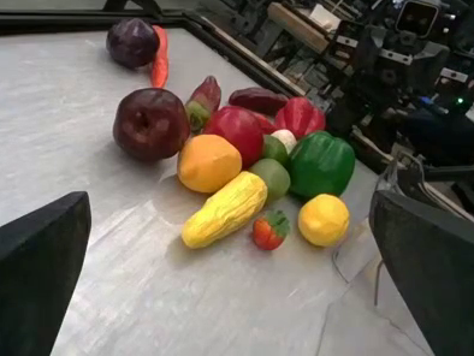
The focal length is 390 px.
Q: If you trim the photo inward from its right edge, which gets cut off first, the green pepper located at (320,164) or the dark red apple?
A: the green pepper
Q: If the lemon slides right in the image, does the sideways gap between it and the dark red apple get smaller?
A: no
